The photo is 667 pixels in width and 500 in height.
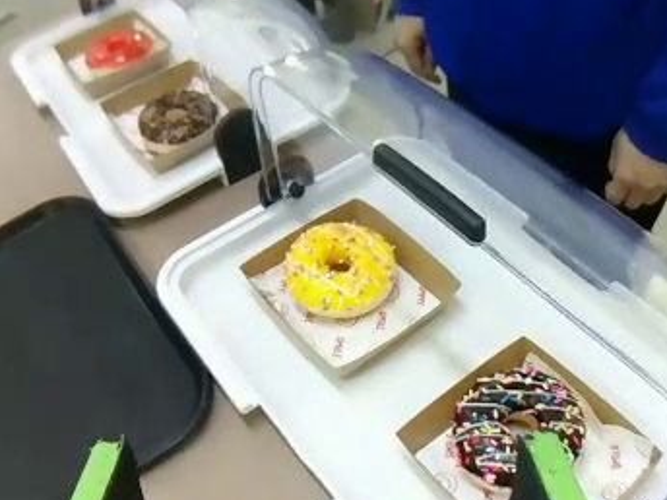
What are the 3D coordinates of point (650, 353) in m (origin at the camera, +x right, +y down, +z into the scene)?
(0.203, 0.068, 0.416)

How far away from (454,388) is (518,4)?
39.7 centimetres

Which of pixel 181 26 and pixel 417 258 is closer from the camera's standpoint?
pixel 417 258

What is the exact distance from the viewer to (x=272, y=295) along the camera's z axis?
0.604 meters

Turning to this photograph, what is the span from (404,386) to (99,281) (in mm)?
309

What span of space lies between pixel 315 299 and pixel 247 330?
0.067 meters

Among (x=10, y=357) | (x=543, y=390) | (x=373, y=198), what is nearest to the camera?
(x=543, y=390)

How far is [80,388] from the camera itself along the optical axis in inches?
22.41

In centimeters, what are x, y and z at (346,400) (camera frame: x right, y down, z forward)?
(0.9, 11.6, 53.4)

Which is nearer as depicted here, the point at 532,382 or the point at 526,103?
the point at 532,382

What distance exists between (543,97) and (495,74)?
0.215ft

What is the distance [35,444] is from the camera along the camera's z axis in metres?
0.536

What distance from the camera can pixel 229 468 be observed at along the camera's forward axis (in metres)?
0.510

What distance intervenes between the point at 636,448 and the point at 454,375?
6.00 inches

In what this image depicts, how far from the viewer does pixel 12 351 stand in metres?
0.605

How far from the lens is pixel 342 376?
1.795 feet

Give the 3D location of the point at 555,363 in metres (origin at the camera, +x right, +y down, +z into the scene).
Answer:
(0.165, 0.086, 0.503)

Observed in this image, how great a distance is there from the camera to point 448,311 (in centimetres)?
57.8

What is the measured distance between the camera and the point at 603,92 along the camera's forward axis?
69.7 cm

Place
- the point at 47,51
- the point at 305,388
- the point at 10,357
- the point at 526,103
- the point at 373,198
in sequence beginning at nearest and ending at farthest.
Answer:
the point at 305,388
the point at 10,357
the point at 373,198
the point at 526,103
the point at 47,51

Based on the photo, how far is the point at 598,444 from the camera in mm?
462

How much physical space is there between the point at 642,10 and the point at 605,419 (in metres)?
0.382
